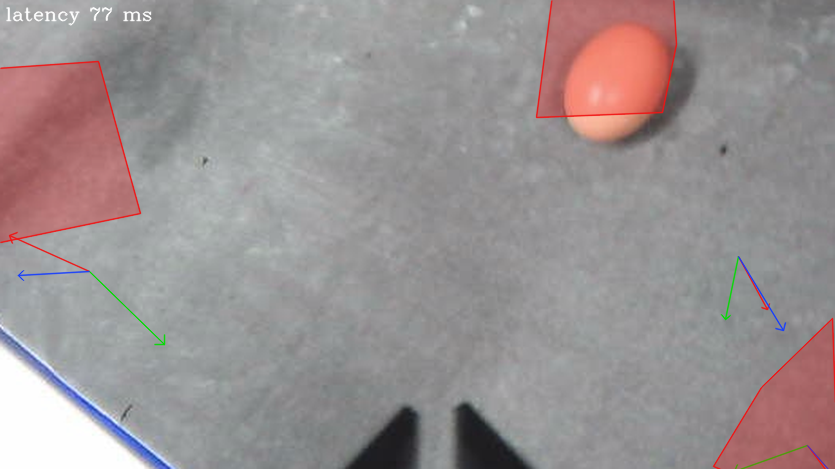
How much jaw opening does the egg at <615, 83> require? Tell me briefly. Close to 0.045 metres.
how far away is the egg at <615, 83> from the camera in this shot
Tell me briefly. Its depth is about 0.322 metres.
